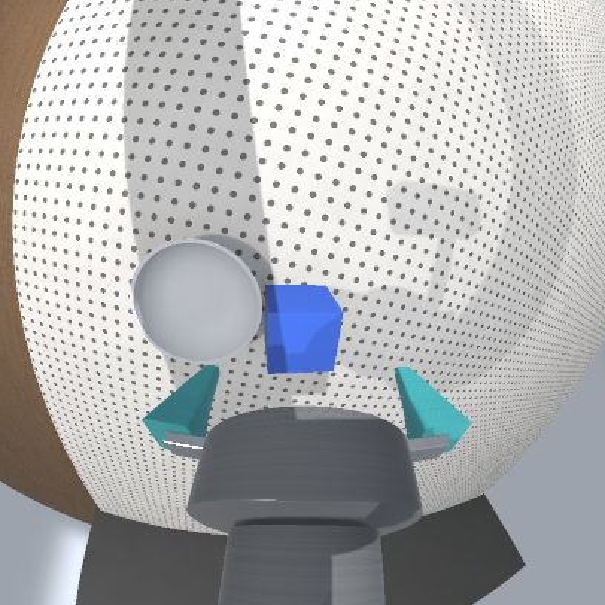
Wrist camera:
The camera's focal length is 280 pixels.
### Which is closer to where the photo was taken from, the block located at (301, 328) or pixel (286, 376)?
block located at (301, 328)

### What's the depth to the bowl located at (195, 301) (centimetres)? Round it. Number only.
21

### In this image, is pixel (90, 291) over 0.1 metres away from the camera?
Yes

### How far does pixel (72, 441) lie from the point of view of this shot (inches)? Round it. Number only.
11

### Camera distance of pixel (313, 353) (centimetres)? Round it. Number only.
20

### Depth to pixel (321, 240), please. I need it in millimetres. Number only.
212

